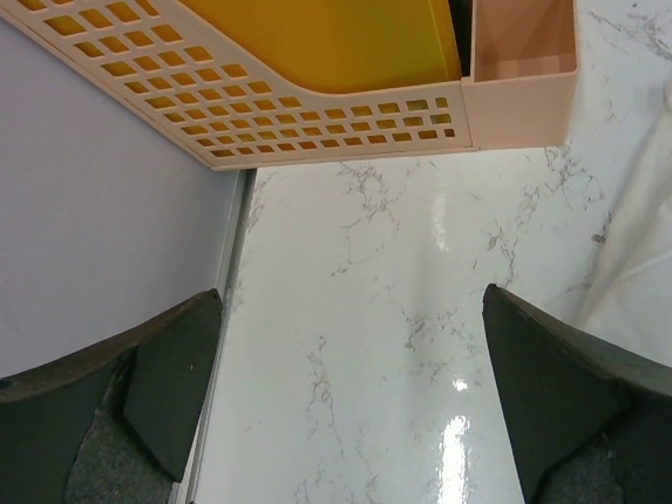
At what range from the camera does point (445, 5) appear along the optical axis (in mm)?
255

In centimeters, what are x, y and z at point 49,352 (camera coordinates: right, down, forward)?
(-19.1, 6.7, 31.4)

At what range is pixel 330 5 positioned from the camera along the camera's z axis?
0.808ft

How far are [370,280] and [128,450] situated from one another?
285mm

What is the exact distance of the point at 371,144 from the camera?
37.8 centimetres

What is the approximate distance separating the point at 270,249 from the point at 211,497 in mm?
204

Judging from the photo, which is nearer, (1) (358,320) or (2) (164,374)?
(2) (164,374)

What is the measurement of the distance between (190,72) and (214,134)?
84 mm

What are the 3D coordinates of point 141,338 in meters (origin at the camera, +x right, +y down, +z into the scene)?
(-0.042, 0.019, 0.102)

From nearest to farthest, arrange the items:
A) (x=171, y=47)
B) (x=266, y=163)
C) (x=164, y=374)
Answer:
(x=164, y=374) → (x=171, y=47) → (x=266, y=163)

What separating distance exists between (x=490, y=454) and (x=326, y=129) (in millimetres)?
264

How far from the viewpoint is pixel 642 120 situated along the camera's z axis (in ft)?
1.07

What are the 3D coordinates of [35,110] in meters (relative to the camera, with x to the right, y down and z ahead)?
(-0.193, -0.091, 0.300)

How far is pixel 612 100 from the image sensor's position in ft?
1.11

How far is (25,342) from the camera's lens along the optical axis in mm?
298

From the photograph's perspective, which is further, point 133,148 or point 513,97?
point 133,148

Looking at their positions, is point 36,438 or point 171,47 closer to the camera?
point 36,438

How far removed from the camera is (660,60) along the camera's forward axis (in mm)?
332

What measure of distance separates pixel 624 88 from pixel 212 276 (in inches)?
15.59

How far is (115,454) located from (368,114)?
0.29 meters

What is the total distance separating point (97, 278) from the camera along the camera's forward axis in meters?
0.35

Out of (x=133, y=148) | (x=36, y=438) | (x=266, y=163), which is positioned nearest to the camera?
(x=36, y=438)

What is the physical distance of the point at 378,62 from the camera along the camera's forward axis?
0.29 metres
